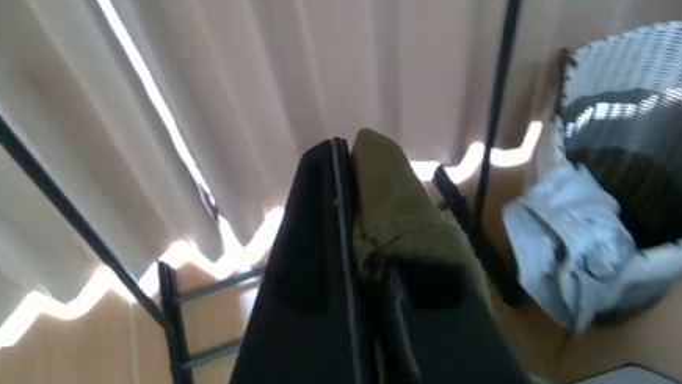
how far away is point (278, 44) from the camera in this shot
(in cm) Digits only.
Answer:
85.8
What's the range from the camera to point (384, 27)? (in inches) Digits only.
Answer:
35.7
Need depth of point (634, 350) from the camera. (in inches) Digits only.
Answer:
41.2
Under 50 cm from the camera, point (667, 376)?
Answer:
no
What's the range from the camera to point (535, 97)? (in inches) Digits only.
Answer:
47.2
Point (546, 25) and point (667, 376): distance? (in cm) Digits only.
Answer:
70.4
